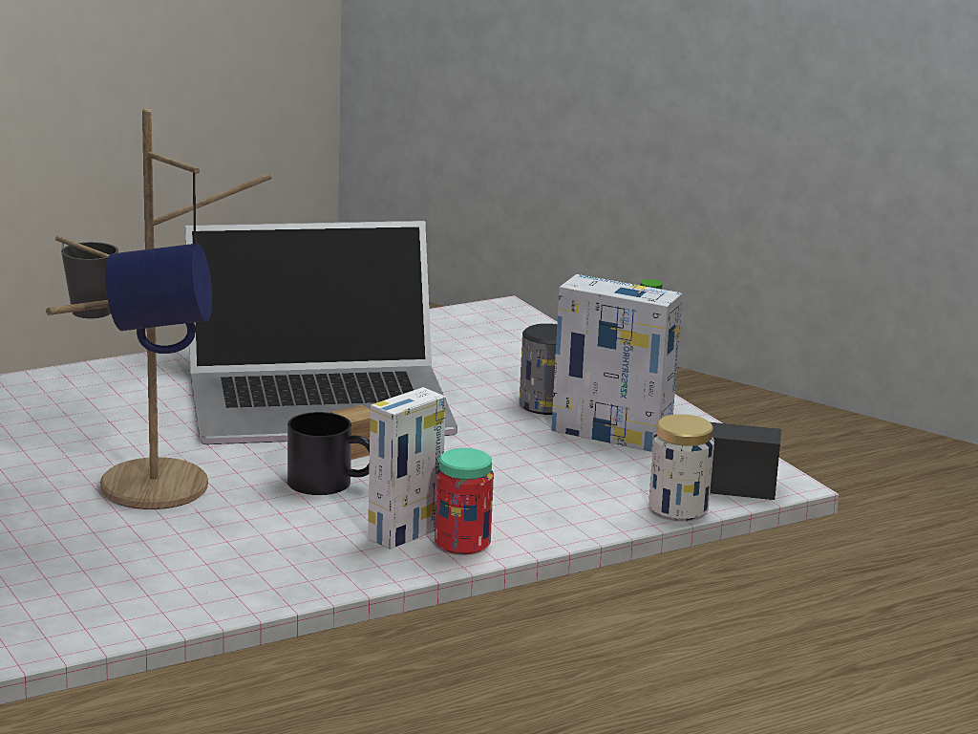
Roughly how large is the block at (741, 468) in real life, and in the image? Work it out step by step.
Real size ~ 9.1 cm
Endpoints: (739, 496), (746, 425)
Size in the image = sqrt((746 - 739)**2 + (496 - 425)**2) = 71 px
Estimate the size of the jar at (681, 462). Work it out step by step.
Real size ~ 13.1 cm
Endpoints: (677, 520), (686, 414)
Size in the image = sqrt((686 - 677)**2 + (520 - 414)**2) = 106 px
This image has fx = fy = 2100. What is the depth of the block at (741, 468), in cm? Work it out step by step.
Depth = focal length * real size / size in the image = 2100 * 9.1 / 71 = 269.2 cm
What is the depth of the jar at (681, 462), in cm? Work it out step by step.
Depth = focal length * real size / size in the image = 2100 * 13.1 / 106 = 259.5 cm
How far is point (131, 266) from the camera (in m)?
2.398
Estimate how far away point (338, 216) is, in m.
6.175
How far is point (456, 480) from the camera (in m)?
2.456
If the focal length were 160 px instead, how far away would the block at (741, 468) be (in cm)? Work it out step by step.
Depth = focal length * real size / size in the image = 160 * 9.1 / 71 = 20.5 cm
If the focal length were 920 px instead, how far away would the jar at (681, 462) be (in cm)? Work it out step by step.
Depth = focal length * real size / size in the image = 920 * 13.1 / 106 = 113.7 cm
